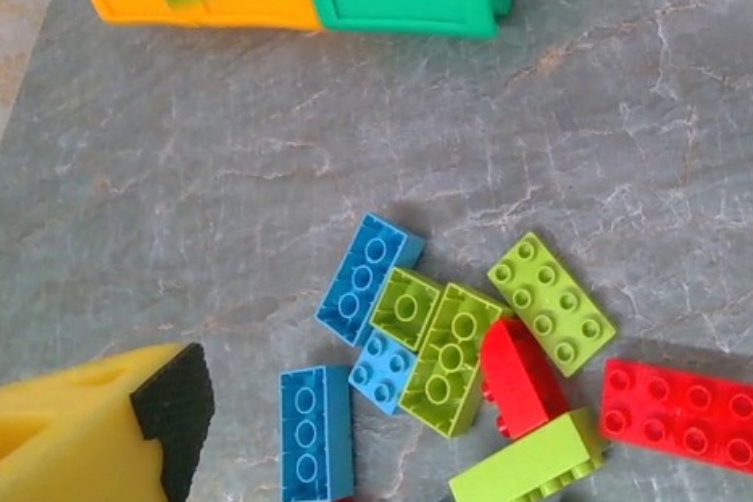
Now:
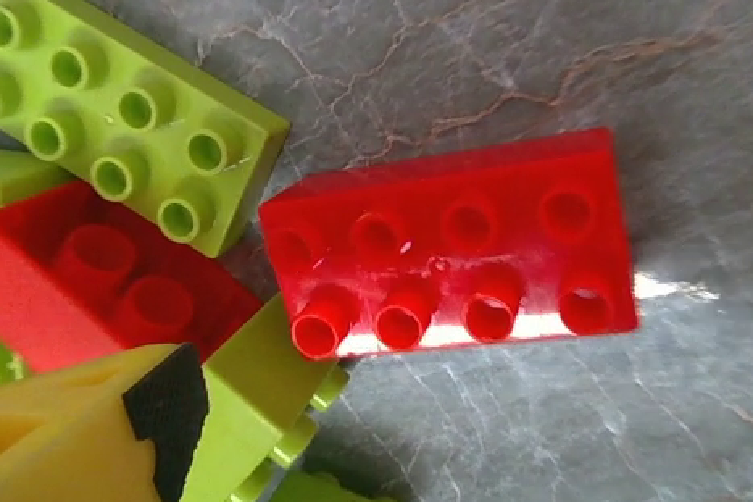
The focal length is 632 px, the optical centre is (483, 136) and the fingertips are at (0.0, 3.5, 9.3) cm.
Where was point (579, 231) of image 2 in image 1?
[746, 416]
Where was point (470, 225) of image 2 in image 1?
[697, 398]
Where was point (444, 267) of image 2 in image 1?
[680, 413]
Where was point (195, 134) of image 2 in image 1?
[587, 320]
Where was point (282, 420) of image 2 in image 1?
[589, 452]
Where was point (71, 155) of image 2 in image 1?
[527, 309]
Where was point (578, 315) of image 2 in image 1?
[735, 456]
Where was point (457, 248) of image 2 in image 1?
[688, 407]
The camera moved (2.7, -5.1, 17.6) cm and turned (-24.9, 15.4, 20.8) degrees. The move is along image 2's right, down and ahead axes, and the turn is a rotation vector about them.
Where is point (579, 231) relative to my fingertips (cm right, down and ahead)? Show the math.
In image 1: (746, 416)
Lens distortion: small
Corrected for the turn = (746, 416) rotated by (24.9, -15.4, -20.8) degrees = (578, 53)
Parallax in y = 53 − 231 = -178 px
Pixels from centre = 53 − 136 = -83 px
Depth = (focal length × move down − pixels from centre × move ahead) ÷ parallax = (632 × (-5.1) − (-83) × 17.6) ÷ (-178) = (-3223.2 − (-1460.8)) ÷ (-178) = -1762.4 ÷ (-178) = 9.9 cm
Right of the camera = (x − centre x) × depth ÷ focal length = (579 − 483) × 9.9 ÷ 632 = 1.5 cm
Down from the camera = (y − centre y) × depth ÷ focal length = (231 − 136) × 9.9 ÷ 632 = 1.5 cm
From the fingertips = (right, down, depth) − fingertips = (1.5, 1.5, 9.9) − (0.0, 3.5, 9.3) = (1.5, -2.0, 0.6) cm
Is that point where the fingertips would close? maybe
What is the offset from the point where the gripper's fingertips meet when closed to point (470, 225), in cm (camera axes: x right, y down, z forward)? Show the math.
In image 1: (697, 398)
Lens distortion: small
Corrected for the turn = (697, 398) rotated by (24.9, -15.4, -20.8) degrees = (536, 55)
Parallax in y = 55 − 225 = -170 px
Pixels from centre = 55 − 136 = -81 px
Depth = (focal length × move down − pixels from centre × move ahead) ÷ parallax = (632 × (-5.1) − (-81) × 17.6) ÷ (-170) = (-3223.2 − (-1425.6)) ÷ (-170) = -1797.6 ÷ (-170) = 10.6 cm
Right of the camera = (x − centre x) × depth ÷ focal length = (470 − 483) × 10.6 ÷ 632 = -0.2 cm
Down from the camera = (y − centre y) × depth ÷ focal length = (225 − 136) × 10.6 ÷ 632 = 1.5 cm
From the fingertips = (right, down, depth) − fingertips = (-0.2, 1.5, 10.6) − (0.0, 3.5, 9.3) = (-0.2, -2.0, 1.3) cm
Is that point where the fingertips would close? no
